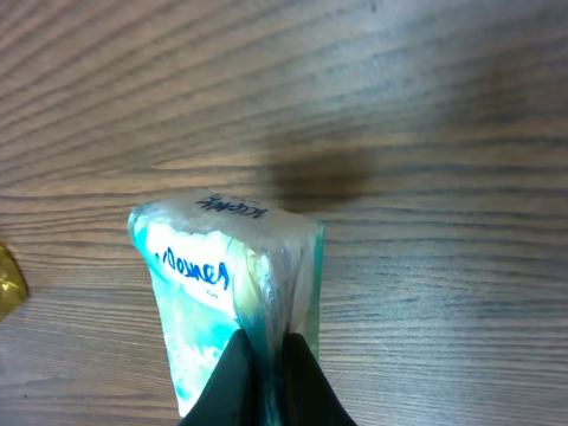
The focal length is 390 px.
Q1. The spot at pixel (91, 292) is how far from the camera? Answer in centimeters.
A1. 24.9 centimeters

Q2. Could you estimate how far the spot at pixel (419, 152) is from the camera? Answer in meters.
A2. 0.140 meters

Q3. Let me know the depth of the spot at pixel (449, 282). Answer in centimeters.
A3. 15.7 centimeters

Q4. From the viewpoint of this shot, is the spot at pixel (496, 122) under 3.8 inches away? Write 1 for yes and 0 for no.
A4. 0

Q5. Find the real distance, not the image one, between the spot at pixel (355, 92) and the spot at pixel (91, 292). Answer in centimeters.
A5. 21.1 centimeters

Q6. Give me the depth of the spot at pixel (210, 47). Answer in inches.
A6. 6.0 inches

